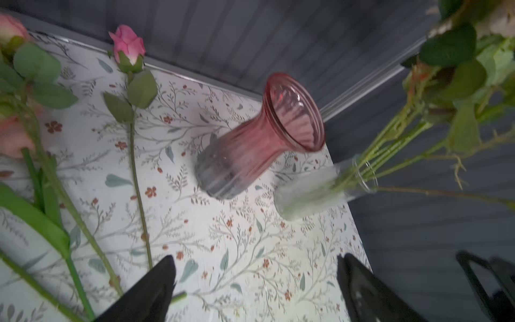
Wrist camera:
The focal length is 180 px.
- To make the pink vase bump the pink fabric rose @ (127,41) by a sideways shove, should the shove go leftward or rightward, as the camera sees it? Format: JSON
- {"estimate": "leftward"}
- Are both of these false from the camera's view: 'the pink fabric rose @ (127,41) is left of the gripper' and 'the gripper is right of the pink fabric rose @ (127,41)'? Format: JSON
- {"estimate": "no"}
